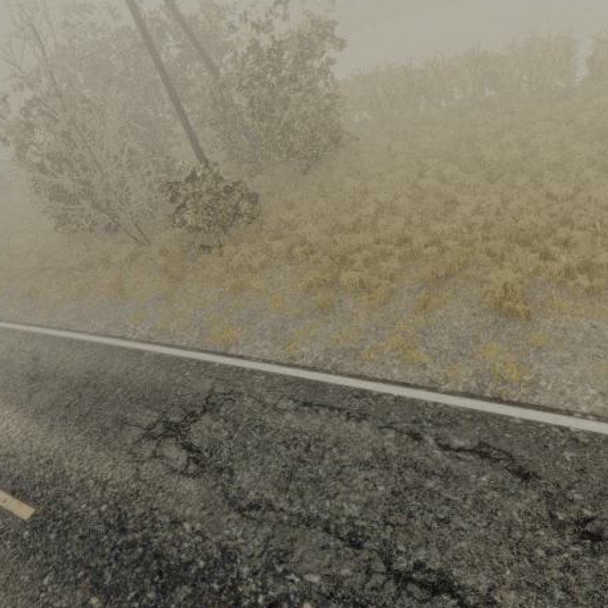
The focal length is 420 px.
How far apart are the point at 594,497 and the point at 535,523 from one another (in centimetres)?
77

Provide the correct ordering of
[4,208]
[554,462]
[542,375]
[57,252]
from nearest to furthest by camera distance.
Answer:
[554,462]
[542,375]
[57,252]
[4,208]

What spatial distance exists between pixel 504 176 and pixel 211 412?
914 centimetres

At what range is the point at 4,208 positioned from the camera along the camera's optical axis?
1074 inches

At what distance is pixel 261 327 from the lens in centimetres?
993

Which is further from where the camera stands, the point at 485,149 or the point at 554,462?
the point at 485,149

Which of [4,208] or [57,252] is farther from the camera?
[4,208]

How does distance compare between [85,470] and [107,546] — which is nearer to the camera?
[107,546]

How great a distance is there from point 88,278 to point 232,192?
251 inches

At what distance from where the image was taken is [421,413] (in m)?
6.57

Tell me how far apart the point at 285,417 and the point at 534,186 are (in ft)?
27.3

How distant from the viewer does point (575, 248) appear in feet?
25.2

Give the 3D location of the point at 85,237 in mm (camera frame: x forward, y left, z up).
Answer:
(17951, 8638, 2766)

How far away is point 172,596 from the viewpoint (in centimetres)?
599

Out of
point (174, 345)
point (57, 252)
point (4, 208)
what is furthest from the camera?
point (4, 208)

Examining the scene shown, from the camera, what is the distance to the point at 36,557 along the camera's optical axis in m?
7.30

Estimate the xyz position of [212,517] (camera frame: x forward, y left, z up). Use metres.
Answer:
(6.61, 1.26, -3.03)

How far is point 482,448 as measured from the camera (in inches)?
228

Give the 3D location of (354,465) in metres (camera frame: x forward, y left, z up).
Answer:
(6.34, -0.77, -2.31)

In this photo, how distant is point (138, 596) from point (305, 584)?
232 centimetres

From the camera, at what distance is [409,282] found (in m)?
9.21

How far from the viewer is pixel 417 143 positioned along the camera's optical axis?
14.1 metres

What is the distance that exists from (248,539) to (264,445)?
1.39 m
